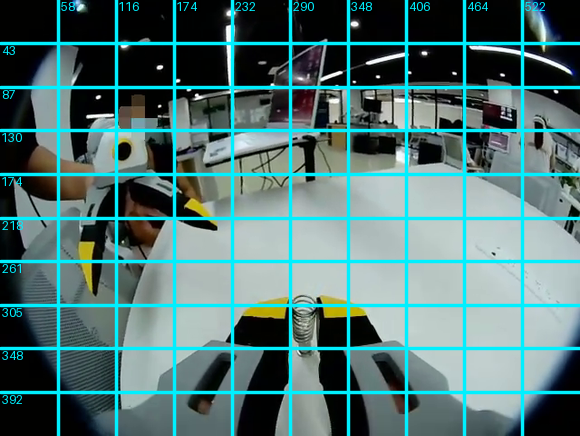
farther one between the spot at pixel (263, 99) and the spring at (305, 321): The spot at pixel (263, 99)
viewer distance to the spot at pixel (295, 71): 43.1cm
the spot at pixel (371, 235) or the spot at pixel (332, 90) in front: The spot at pixel (371, 235)
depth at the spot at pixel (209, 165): 34.5cm
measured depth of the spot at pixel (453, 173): 66.2cm
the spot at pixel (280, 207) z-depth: 43.9cm
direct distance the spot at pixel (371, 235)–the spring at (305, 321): 23.8cm
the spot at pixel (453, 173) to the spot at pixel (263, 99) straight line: 549.6cm
